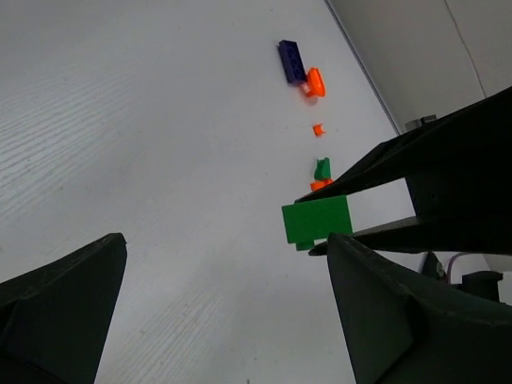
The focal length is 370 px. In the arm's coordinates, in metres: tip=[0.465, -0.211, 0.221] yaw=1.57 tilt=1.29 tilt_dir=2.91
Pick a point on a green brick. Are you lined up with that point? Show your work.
Green brick: at (309, 221)
Spot straight below the gripper: (78, 281)
Error right in the image: about 0.047 m
Error up in the image: about 0.015 m
Image right, in the arm's axes = (cos(yaw), sin(yaw)) = (cos(1.57), sin(1.57)) = (0.001, 1.000)
Image up, in the arm's axes = (-sin(yaw), cos(yaw)) = (-1.000, 0.001)
Move = error right * image right + error up * image up = 0.047 * (0.001, 1.000) + 0.015 * (-1.000, 0.001) = (-0.015, 0.047) m
Goal = tip + move = (0.465, -0.211) + (-0.015, 0.047) = (0.450, -0.164) m
Length of the move = sqrt((-0.015)^2 + 0.047^2) = 0.049 m
Lined up (within 0.02 m)? 0.049 >= 0.02, so no
